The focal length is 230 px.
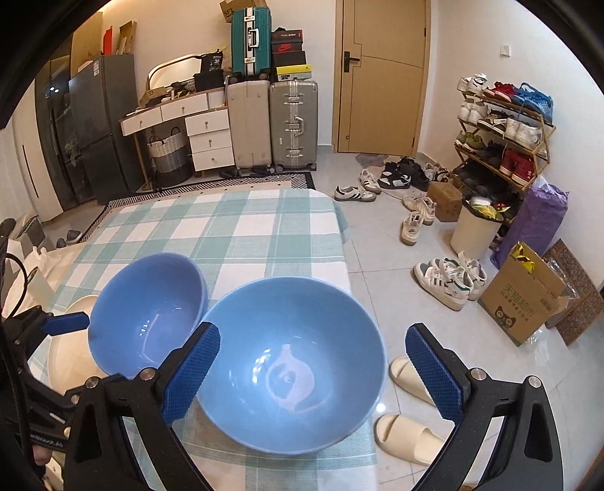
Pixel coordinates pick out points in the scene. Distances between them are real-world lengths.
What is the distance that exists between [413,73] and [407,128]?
62.5 centimetres

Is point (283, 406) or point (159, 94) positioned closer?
point (283, 406)

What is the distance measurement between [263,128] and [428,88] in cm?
169.0

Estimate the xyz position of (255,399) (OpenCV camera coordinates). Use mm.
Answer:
(-57, 136, 193)

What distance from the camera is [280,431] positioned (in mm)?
154

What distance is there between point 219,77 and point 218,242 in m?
1.572

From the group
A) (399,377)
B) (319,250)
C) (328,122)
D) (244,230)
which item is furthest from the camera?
(328,122)

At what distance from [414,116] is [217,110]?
1837mm

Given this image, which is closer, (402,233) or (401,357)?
(401,357)

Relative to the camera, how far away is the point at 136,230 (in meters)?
0.444

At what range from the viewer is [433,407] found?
539 mm

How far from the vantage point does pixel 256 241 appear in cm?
40.8

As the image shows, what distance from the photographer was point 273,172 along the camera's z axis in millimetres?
1658

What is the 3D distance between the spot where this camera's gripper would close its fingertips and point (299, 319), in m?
0.113

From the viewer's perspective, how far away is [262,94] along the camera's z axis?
1.253 meters

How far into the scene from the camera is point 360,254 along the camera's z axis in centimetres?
103.6

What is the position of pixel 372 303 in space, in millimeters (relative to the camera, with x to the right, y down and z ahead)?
(223, 160, 845)

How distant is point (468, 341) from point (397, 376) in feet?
1.140

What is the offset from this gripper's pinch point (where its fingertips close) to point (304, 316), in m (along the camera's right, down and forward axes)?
(-0.011, 0.021, 0.107)

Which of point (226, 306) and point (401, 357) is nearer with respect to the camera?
point (226, 306)

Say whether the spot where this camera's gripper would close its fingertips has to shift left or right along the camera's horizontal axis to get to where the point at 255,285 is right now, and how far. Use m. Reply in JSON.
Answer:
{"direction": "left", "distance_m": 0.059}

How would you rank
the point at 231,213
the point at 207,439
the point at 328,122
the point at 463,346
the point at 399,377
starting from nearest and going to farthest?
the point at 207,439 < the point at 231,213 < the point at 399,377 < the point at 463,346 < the point at 328,122

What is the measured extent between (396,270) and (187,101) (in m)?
1.745

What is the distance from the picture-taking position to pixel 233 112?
4.312 feet

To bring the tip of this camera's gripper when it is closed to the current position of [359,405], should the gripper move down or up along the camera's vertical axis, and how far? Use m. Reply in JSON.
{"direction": "down", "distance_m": 0.079}

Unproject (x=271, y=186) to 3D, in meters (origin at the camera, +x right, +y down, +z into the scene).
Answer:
(-0.289, -0.515, 1.515)

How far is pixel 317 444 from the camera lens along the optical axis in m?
0.122
